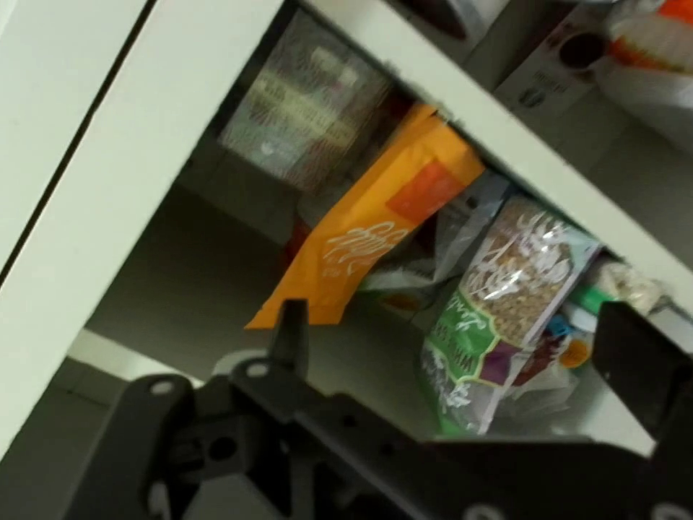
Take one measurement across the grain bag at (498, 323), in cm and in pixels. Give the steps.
Physical span ~ 7.3 cm
Opposite edges: (451, 294), (533, 345)
Span in pixels = sqrt((533 - 451)**2 + (345 - 294)**2) = 97 px
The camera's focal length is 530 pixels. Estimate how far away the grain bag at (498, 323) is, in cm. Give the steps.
Depth = focal length * physical span / span in pixels = 530 * 7.3 / 97 = 39.9 cm
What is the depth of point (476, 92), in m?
0.284
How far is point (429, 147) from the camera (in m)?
0.310
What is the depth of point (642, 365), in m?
0.133
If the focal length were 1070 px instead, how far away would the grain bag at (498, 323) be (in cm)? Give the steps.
Depth = focal length * physical span / span in pixels = 1070 * 7.3 / 97 = 80.5 cm
